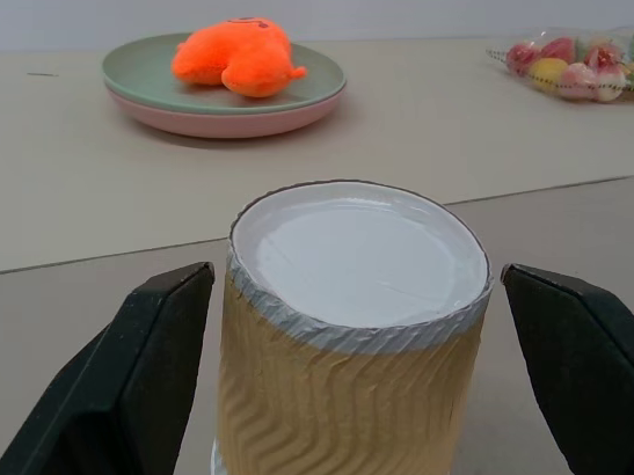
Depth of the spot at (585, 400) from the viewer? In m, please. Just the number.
0.071
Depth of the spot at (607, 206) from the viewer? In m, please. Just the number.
0.277
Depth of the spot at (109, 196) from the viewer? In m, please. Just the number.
0.254
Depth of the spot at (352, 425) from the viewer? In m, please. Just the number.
0.079
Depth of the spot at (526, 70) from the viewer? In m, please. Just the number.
0.492
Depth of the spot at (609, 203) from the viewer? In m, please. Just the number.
0.281
